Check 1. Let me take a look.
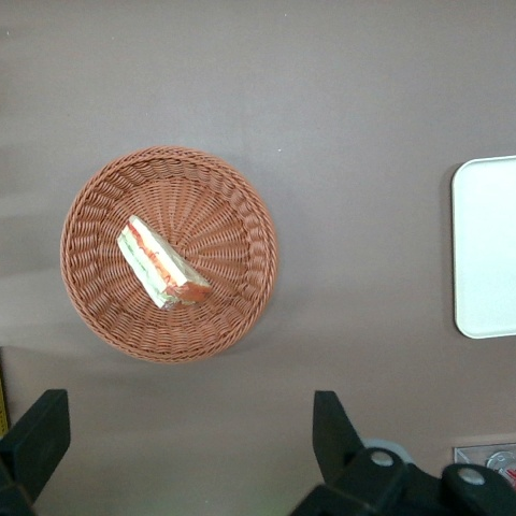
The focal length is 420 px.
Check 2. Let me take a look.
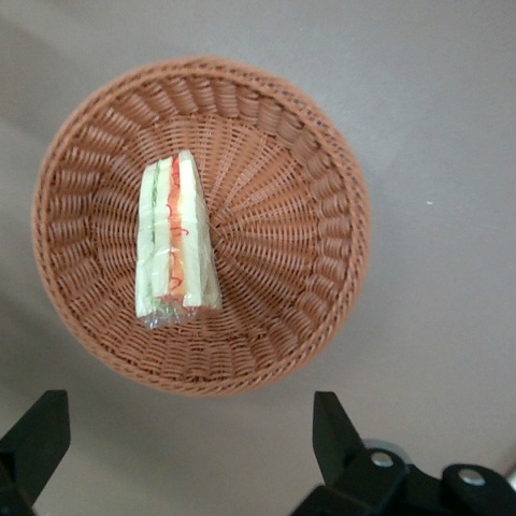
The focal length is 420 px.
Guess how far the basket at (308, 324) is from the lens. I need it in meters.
Roughly 0.382 m.
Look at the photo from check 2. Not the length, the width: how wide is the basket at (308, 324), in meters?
Roughly 0.289 m.
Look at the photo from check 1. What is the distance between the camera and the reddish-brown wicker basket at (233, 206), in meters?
Roughly 0.588 m.
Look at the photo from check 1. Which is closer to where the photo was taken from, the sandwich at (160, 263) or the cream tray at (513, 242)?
The sandwich.
